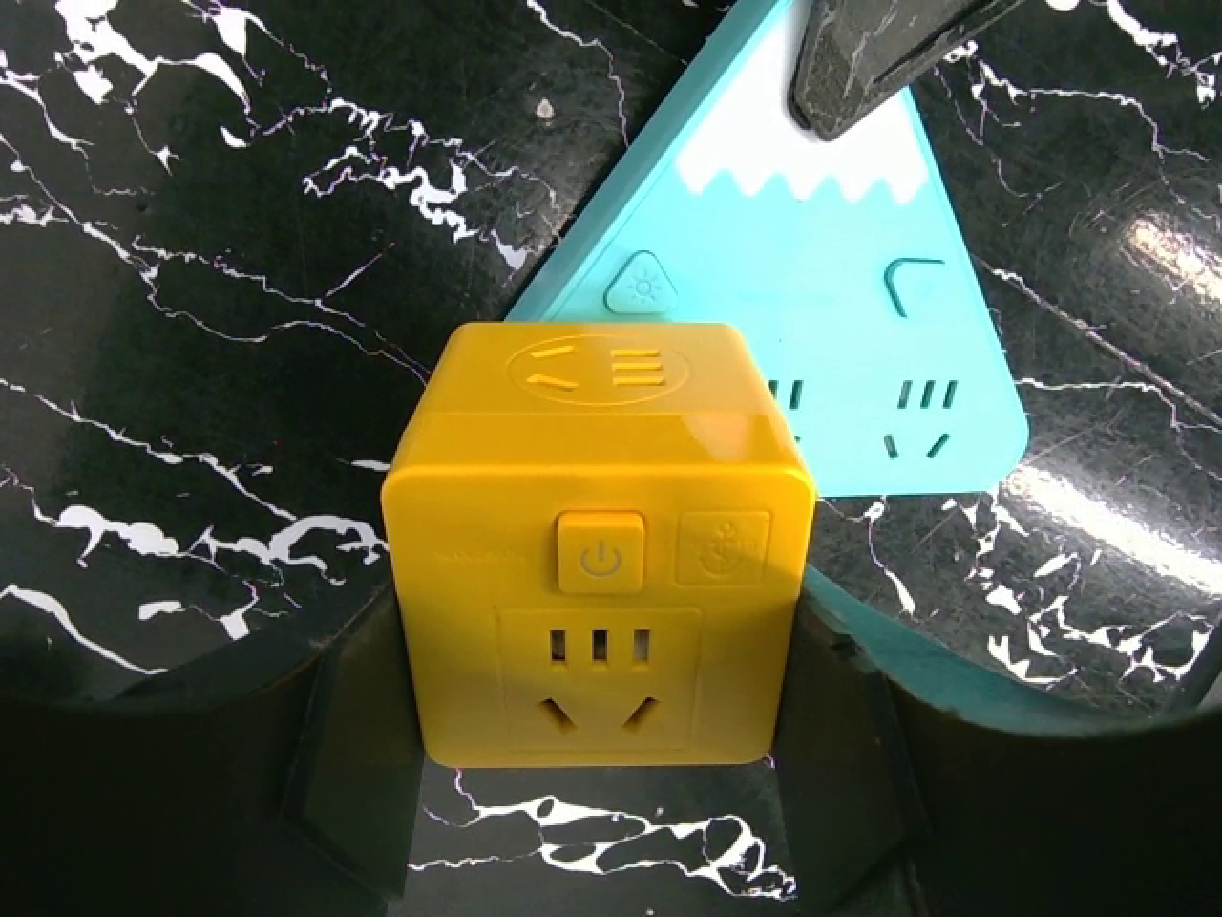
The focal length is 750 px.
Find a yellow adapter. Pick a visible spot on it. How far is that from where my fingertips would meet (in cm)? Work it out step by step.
Where the fingertips would meet: at (604, 562), depth ≈ 14.9 cm
Yellow adapter: at (600, 491), depth ≈ 9.8 cm
Forward = object depth - fingertip depth = 9.8 - 14.9 = -5.1 cm
Right of the fingertips ≈ 0.0 cm
Down from the fingertips ≈ -1.6 cm
Total distance = √(forward² + right² + down²) = √((-5.1)² + 0.0² + (-1.6)²) = 5.3 cm
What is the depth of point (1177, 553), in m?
0.257
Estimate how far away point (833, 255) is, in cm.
16.6
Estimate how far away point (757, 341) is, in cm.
17.2
